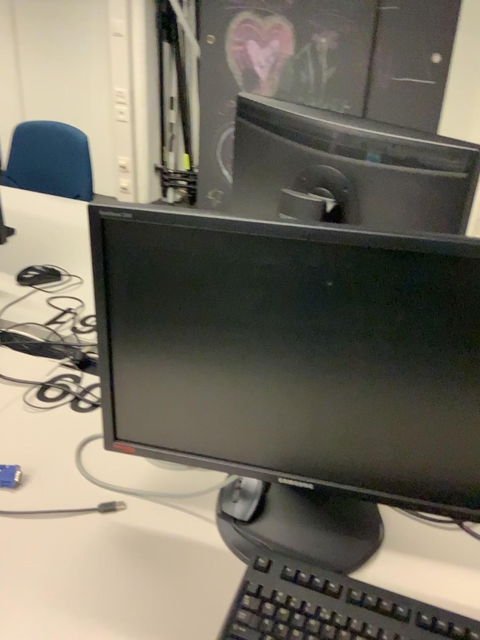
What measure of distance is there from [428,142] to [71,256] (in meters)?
1.00

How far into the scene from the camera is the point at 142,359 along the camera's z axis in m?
0.87

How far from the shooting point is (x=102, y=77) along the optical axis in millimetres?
4164

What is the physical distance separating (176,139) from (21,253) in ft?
8.95

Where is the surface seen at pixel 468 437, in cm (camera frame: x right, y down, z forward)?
(27, 14, 80)

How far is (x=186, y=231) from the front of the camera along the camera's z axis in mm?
777

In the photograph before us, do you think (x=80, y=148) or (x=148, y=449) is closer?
(x=148, y=449)

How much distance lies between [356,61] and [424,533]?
10.4 feet

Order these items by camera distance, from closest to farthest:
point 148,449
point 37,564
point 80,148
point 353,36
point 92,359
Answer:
point 37,564 < point 148,449 < point 92,359 < point 80,148 < point 353,36

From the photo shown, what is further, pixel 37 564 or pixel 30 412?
pixel 30 412

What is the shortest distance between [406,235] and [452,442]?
0.26 m

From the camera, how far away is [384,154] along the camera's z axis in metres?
1.25

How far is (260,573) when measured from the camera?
33.5 inches

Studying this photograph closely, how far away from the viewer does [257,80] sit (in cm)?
384

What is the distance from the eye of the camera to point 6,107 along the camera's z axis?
4.51 m

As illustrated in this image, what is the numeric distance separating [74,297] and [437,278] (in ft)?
3.44

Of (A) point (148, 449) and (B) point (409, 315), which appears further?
(A) point (148, 449)

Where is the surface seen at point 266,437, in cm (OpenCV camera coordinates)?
(4, 15, 87)

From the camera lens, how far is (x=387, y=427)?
0.81 meters

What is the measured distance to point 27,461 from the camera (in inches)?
42.1

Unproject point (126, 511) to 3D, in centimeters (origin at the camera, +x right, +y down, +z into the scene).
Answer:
(-17, 29, 99)

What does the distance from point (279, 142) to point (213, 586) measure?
2.91 feet

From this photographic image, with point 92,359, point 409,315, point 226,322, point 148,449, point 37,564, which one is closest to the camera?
point 409,315
